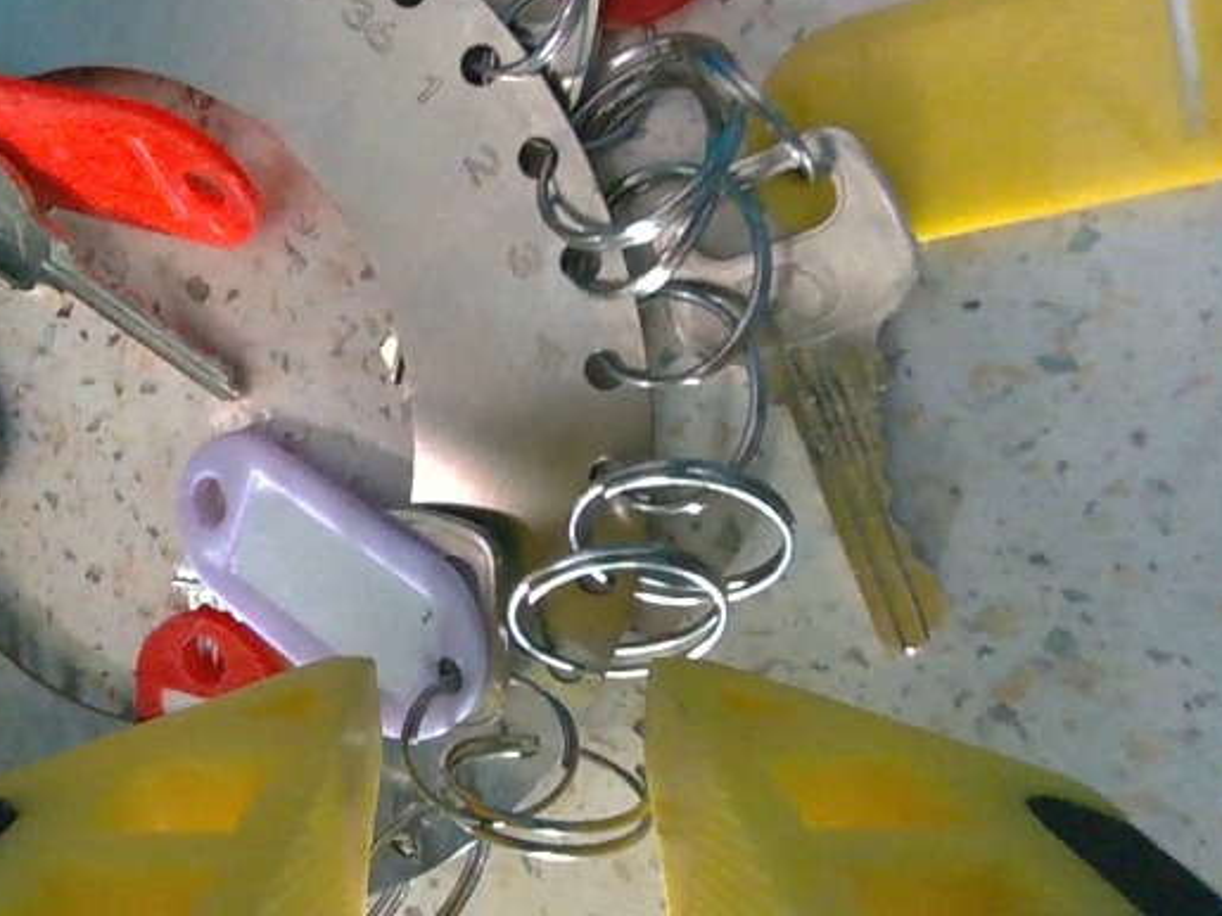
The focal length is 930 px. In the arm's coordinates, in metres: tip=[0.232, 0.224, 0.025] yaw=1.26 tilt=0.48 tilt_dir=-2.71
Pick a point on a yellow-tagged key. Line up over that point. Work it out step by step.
Yellow-tagged key: at (1080, 79)
Where the gripper would land: (545, 655)
Error right in the picture ~ 0.049 m
Error up in the picture ~ 0.059 m
Picture right, in the arm's axes = (cos(yaw), sin(yaw)) = (cos(1.26), sin(1.26)) = (0.306, 0.952)
Picture up, in the arm's axes = (-sin(yaw), cos(yaw)) = (-0.952, 0.306)
Move = error right * picture right + error up * picture up = 0.049 * (0.306, 0.952) + 0.059 * (-0.952, 0.306) = (-0.041, 0.065) m
New position = tip + move = (0.232, 0.224) + (-0.041, 0.065) = (0.191, 0.289) m
Distance to move = sqrt((-0.041)**2 + 0.065**2) = 0.077 m
Lined up to begin with (within 0.02 m)? 0.077 >= 0.02, so no
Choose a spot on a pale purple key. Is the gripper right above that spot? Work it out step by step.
Pale purple key: at (312, 565)
Where the gripper would land: (545, 655)
Error right in the picture ~ -0.028 m
Error up in the picture ~ 0.008 m
Picture right, in the arm's axes = (cos(yaw), sin(yaw)) = (cos(1.26), sin(1.26)) = (0.306, 0.952)
Picture up, in the arm's axes = (-sin(yaw), cos(yaw)) = (-0.952, 0.306)
Move = error right * picture right + error up * picture up = -0.028 * (0.306, 0.952) + 0.008 * (-0.952, 0.306) = (-0.016, -0.024) m
New position = tip + move = (0.232, 0.224) + (-0.016, -0.024) = (0.216, 0.200) m
Distance to move = sqrt((-0.016)**2 + (-0.024)**2) = 0.029 m
Lined up (within 0.02 m)? 0.029 >= 0.02, so no
